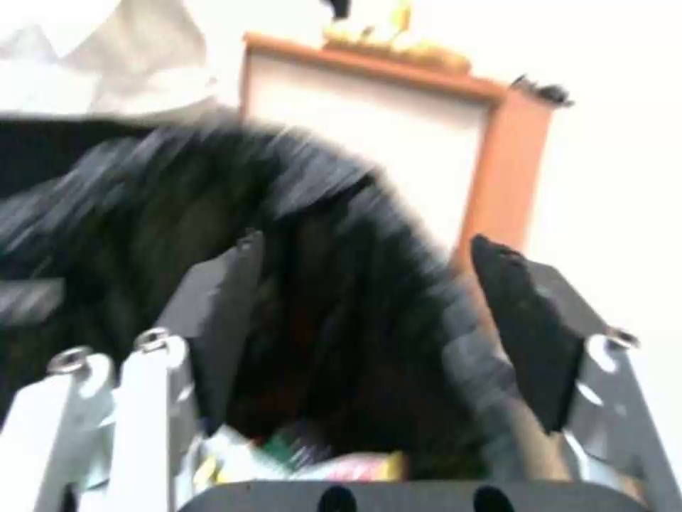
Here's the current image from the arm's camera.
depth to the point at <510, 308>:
11.6 cm.
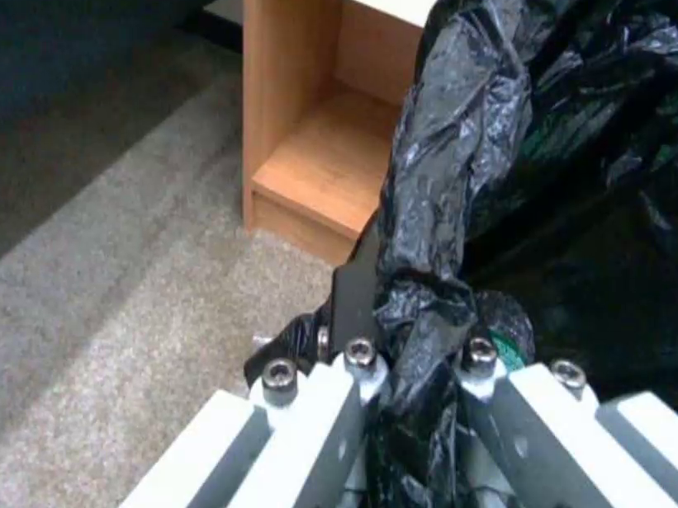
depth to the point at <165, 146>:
68.6 cm.
